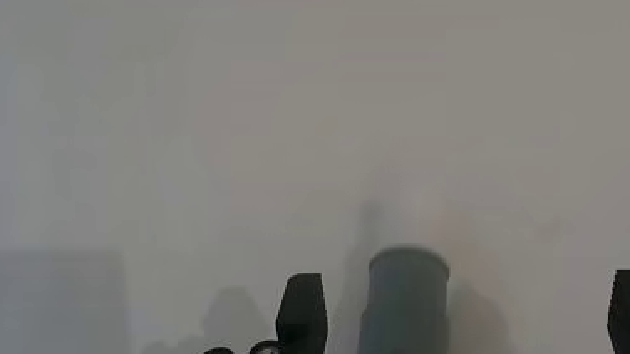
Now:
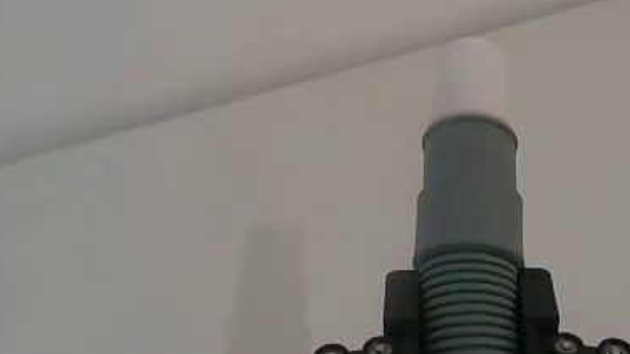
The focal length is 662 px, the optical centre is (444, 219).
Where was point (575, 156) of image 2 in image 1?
out of view
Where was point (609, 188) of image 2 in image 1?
out of view
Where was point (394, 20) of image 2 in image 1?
out of view
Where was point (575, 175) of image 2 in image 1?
out of view
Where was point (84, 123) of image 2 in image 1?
out of view
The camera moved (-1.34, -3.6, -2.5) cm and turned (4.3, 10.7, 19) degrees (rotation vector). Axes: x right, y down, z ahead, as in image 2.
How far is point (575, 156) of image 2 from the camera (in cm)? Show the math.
In image 1: out of view, so can't triangulate
Estimated depth ≈ 31.3 cm
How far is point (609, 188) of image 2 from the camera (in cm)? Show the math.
In image 1: out of view, so can't triangulate
Estimated depth ≈ 30.0 cm
